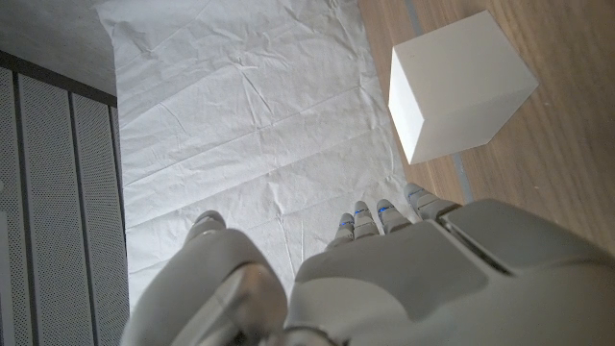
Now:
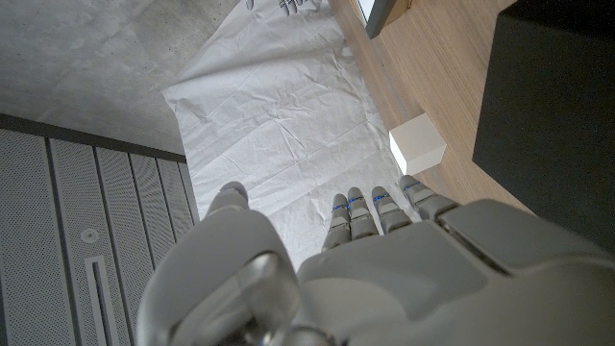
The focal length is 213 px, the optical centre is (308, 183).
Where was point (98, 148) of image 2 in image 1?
[20, 74]
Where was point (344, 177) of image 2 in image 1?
[318, 160]
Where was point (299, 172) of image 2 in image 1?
[258, 143]
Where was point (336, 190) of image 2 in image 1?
[304, 177]
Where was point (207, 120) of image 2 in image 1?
[150, 55]
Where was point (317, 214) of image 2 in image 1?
[274, 205]
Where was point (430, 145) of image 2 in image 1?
[493, 84]
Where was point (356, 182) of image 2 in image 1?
[332, 169]
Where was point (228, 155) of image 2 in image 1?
[169, 105]
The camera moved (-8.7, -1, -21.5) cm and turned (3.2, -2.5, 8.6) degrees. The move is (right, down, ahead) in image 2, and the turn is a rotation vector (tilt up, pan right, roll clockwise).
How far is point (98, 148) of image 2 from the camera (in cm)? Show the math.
Match in image 1: (20, 74)
Lens distortion: small, but non-square pixels can throw off triangulation
Estimated depth ≈ 134.7 cm
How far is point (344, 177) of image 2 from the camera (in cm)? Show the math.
Match in image 1: (318, 160)
Lens distortion: small
Corrected for the turn = (318, 160) rotated by (-3.2, 2.5, -8.6) degrees = (325, 170)
Disparity in x = 325 - 344 = -19 px
Pixels from centre = 325 - 308 = 17 px
Depth = (focal length · move right - pixels from centre · move ahead) / disparity = (213 · (-8.7) - 17 · (-21.5)) / (-19) = (-1853.1 - (-365.5)) / (-19) = -1487.6 / (-19) = 78.3 cm
